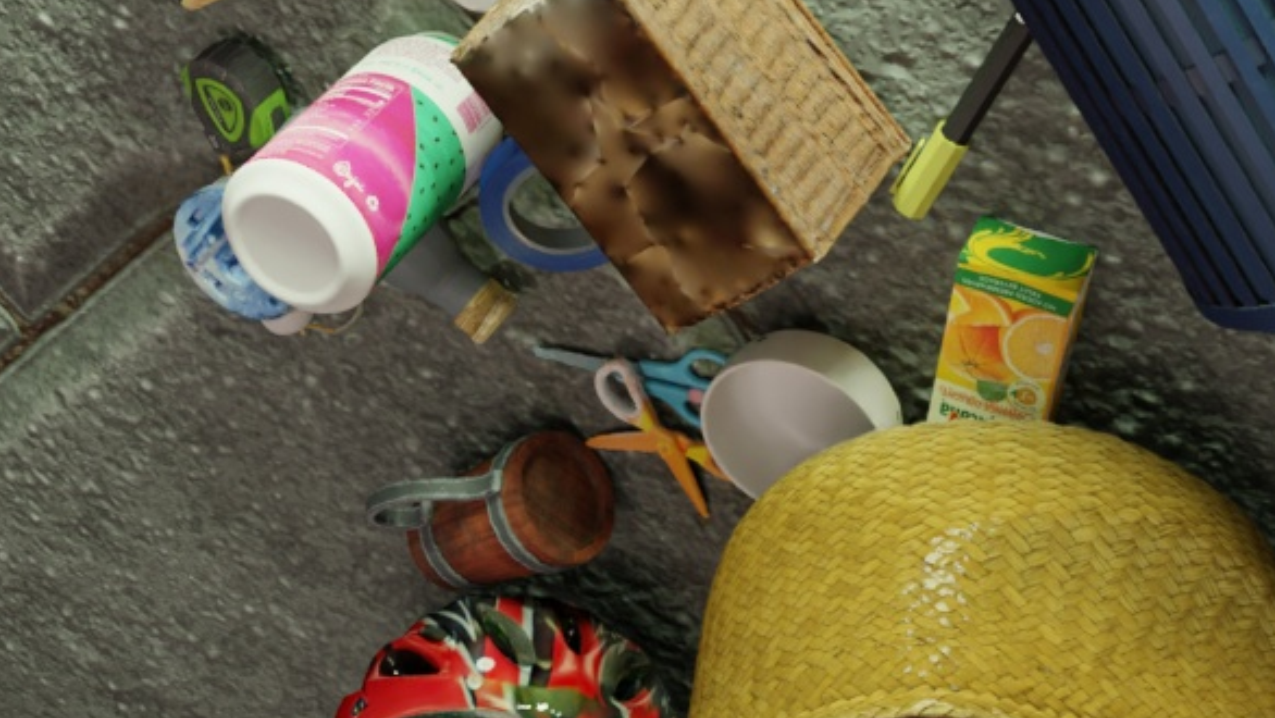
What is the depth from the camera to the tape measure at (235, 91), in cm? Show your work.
Edges: (199, 51), (271, 138)
Real span across the line of sight ≈ 6.4 cm
Span in pixels = sqrt((271 - 199)^2 + (138 - 51)^2) = 113 px
Focal length ≈ 2000 px
Distance = focal length * real span / span in pixels = 2000 * 6.4 / 113 = 113.3 cm
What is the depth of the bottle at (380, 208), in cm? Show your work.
Edges: (255, 282), (466, 88)
Real span across the line of sight ≈ 16.1 cm
Span in pixels = sqrt((466 - 255)^2 + (282 - 88)^2) = 287 px
Distance = focal length * real span / span in pixels = 2000 * 16.1 / 287 = 112.2 cm
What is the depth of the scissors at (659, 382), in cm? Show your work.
Edges: (533, 346), (701, 414)
Real span across the line of sight ≈ 10.3 cm
Span in pixels = sqrt((701 - 533)^2 + (414 - 346)^2) = 181 px
Distance = focal length * real span / span in pixels = 2000 * 10.3 / 181 = 113.8 cm
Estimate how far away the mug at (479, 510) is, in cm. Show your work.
Edges: (409, 552), (611, 477)
Real span across the line of sight ≈ 12.8 cm
Span in pixels = sqrt((611 - 409)^2 + (552 - 477)^2) = 215 px
Distance = focal length * real span / span in pixels = 2000 * 12.8 / 215 = 119.1 cm
